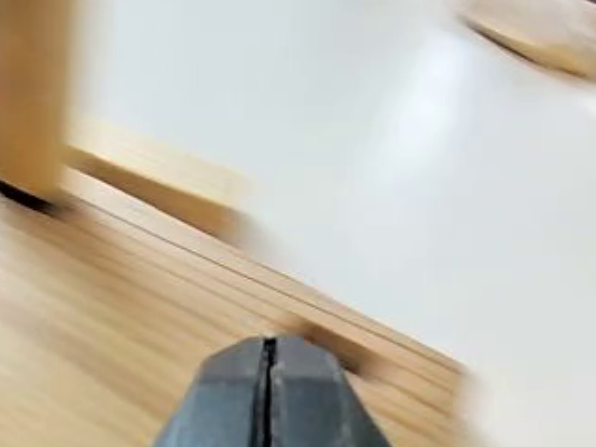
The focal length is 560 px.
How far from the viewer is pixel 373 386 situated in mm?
170

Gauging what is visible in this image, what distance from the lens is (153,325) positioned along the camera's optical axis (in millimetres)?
169

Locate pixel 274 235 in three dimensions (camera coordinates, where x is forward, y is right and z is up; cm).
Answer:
(25.8, -1.1, -0.6)

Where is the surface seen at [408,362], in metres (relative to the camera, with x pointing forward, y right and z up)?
(0.182, 0.036, -0.046)

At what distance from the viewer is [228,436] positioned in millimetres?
66

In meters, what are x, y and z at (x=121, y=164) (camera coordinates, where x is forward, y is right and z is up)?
(0.238, -0.072, 0.023)

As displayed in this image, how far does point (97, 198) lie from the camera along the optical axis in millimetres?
212

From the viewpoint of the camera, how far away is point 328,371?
0.078 metres

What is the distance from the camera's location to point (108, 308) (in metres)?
0.170

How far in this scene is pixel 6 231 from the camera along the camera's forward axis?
7.36 inches

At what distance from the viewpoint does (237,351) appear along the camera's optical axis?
0.090 meters

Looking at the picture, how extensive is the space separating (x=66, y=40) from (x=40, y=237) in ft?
0.201

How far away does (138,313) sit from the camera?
0.563 ft
